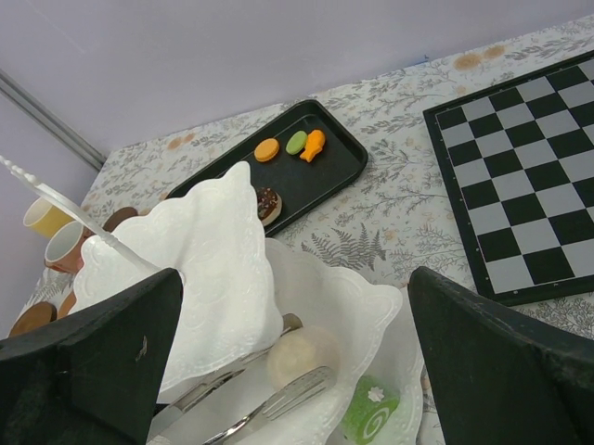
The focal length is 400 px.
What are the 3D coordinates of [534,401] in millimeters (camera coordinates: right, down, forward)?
(43, 33, 72)

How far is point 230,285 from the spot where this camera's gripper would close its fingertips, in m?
0.097

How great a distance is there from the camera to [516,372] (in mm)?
77

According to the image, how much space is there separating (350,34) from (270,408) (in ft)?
1.988

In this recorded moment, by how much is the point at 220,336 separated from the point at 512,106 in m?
0.493

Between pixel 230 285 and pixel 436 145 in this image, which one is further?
pixel 436 145

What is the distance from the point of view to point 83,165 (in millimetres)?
1013

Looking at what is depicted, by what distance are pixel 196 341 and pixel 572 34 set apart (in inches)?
26.19

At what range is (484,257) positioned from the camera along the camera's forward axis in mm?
423

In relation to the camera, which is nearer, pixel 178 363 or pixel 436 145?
pixel 178 363

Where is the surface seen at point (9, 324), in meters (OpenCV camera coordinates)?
(-0.590, 0.209, 0.812)

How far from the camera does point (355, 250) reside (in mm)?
524

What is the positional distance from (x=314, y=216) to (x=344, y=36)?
323 millimetres

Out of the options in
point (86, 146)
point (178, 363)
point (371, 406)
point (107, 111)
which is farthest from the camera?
point (86, 146)

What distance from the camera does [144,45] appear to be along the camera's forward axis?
74.8cm

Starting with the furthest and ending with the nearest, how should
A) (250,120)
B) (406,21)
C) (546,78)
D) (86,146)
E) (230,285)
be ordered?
(86,146) > (250,120) > (406,21) > (546,78) > (230,285)

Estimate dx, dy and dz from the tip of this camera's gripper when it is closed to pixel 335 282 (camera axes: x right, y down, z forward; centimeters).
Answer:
(3.3, 3.0, 18.3)

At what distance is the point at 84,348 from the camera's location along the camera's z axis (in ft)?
0.266

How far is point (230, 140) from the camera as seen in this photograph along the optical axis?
0.808 metres

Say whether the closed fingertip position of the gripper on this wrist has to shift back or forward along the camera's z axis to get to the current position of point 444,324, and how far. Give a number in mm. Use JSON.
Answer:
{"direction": "back", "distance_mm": 34}

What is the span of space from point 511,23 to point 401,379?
22.19 inches

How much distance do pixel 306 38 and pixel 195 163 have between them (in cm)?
32.4

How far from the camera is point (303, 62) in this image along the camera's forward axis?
732 mm

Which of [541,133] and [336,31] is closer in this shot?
[541,133]

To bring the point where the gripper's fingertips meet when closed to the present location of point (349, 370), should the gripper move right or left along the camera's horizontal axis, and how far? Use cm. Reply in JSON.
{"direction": "right", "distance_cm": 3.9}

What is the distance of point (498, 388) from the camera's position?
0.084 metres

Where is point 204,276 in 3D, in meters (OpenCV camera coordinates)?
(-0.058, 0.034, 0.252)
